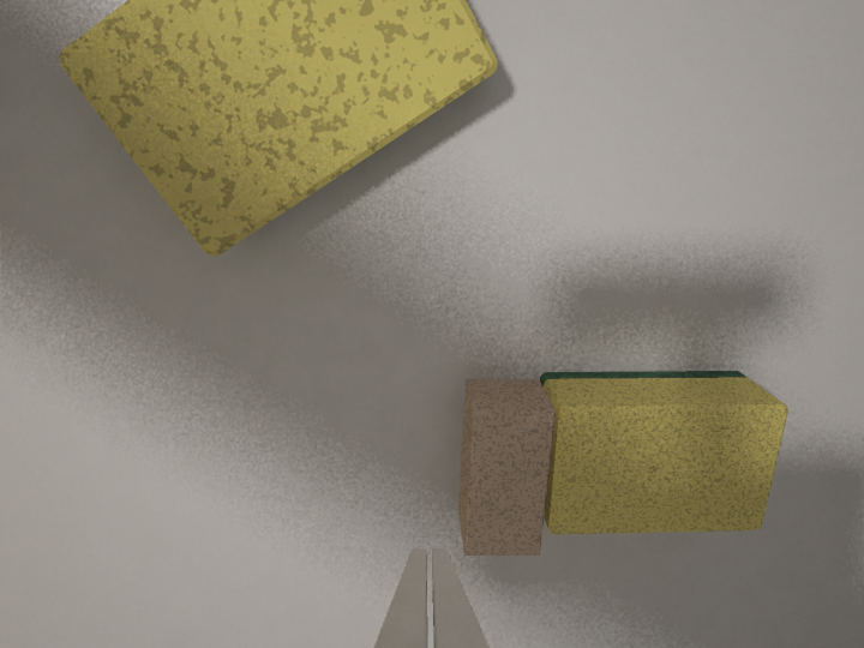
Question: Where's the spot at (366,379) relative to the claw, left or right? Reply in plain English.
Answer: Left, judging by the image.

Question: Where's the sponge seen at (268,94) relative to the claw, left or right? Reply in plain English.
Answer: Left, judging by the image.

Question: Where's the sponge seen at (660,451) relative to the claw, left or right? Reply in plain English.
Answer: Right, judging by the image.

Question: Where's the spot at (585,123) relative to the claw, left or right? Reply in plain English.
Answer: Right, judging by the image.

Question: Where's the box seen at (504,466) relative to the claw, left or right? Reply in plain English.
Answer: Right, judging by the image.

